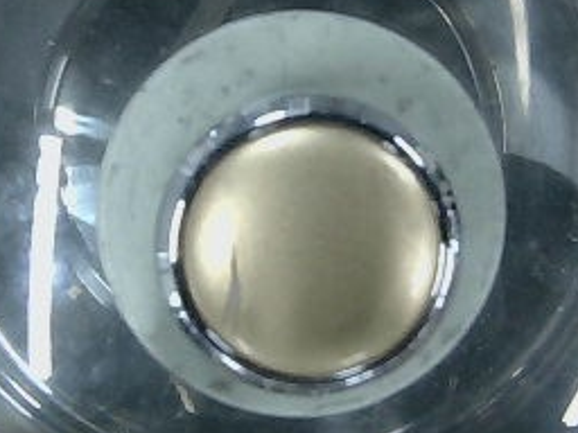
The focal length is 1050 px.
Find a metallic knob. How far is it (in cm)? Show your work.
Location: (310, 251)
Opposite edges: (206, 171), (418, 325)
Size in the image = sqrt((418 - 206)**2 + (325 - 171)**2) = 262 px
Real size ~ 3.8 cm
Distance from the camera = focal length * real size / size in the image = 1050 * 3.8 / 262 = 15.2 cm
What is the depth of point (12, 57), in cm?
28.4
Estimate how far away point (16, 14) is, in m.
0.281
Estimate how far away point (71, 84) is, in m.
0.294
